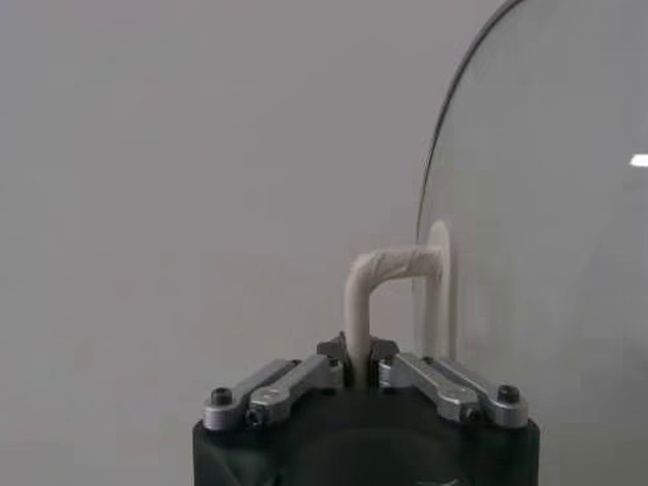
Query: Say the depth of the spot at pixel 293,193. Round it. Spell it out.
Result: fifty-six centimetres
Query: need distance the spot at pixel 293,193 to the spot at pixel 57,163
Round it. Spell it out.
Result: thirty-five centimetres
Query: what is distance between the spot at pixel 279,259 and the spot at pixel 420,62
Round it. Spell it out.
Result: thirty centimetres
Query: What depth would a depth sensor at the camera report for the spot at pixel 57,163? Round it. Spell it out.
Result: sixty-two centimetres
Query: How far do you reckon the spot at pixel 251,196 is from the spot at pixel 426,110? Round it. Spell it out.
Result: twenty-four centimetres
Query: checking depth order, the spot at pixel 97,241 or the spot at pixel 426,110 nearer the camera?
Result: the spot at pixel 426,110
